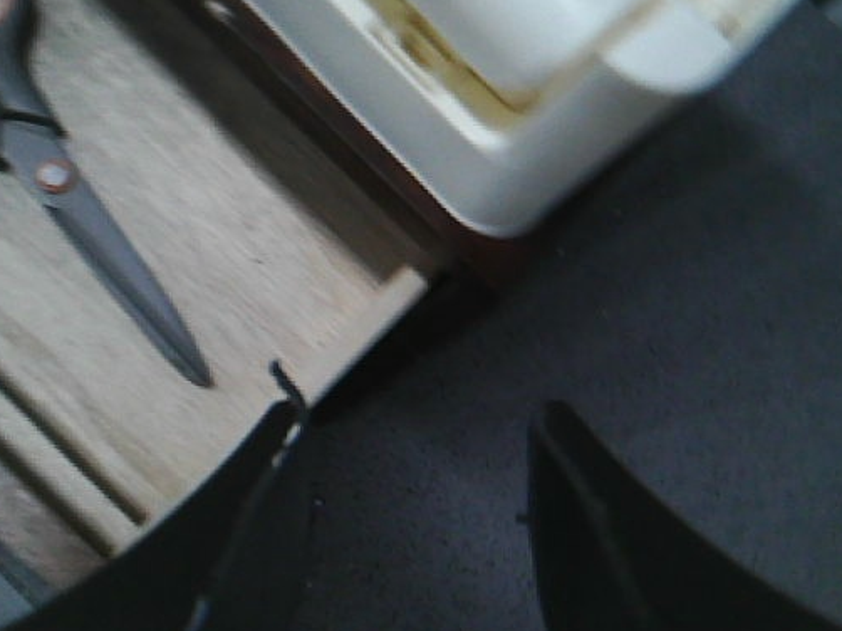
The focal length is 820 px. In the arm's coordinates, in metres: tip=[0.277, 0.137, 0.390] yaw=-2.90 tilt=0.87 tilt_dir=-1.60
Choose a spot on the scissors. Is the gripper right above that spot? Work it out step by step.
Scissors: at (46, 175)
Going straight down, the gripper lands at: (247, 595)
Error right in the picture ≈ -0.083 m
Error up in the picture ≈ 0.111 m
Picture right, in the arm's axes = (cos(yaw), sin(yaw)) = (cos(-2.90), sin(-2.90)) = (-0.971, -0.239)
Picture up, in the arm's axes = (-sin(yaw), cos(yaw)) = (0.239, -0.971)
Move = error right × picture right + error up × picture up = -0.083 × (-0.971, -0.239) + 0.111 × (0.239, -0.971) = (0.107, -0.088) m
Target = tip + move = (0.277, 0.137) + (0.107, -0.088) = (0.384, 0.049) m
Distance to move = √(0.107² + (-0.088)²) = 0.139 m
Lined up (within 0.02 m)? 0.139 ≥ 0.02, so no
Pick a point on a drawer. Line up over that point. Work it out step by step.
Drawer: at (349, 338)
Going straight down, the gripper lands at: (247, 595)
Error right in the picture ≈ 0.006 m
Error up in the picture ≈ 0.053 m
Picture right, in the arm's axes = (cos(yaw), sin(yaw)) = (cos(-2.90), sin(-2.90)) = (-0.971, -0.239)
Picture up, in the arm's axes = (-sin(yaw), cos(yaw)) = (0.239, -0.971)
Move = error right × picture right + error up × picture up = 0.006 × (-0.971, -0.239) + 0.053 × (0.239, -0.971) = (0.007, -0.053) m
Target = tip + move = (0.277, 0.137) + (0.007, -0.053) = (0.284, 0.084) m
Distance to move = √(0.007² + (-0.053)²) = 0.053 m
Already lined up (within 0.02 m)? 0.053 ≥ 0.02, so no
